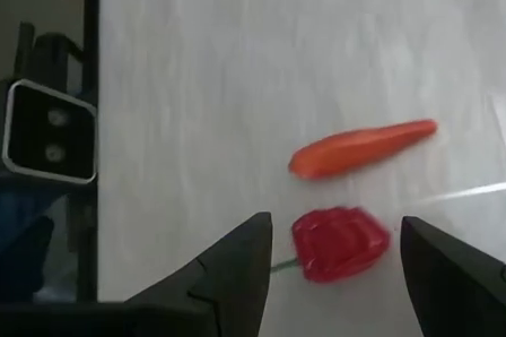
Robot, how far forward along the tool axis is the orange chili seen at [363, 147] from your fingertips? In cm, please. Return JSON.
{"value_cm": 4.0}

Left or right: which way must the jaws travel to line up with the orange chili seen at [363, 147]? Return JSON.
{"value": "right"}

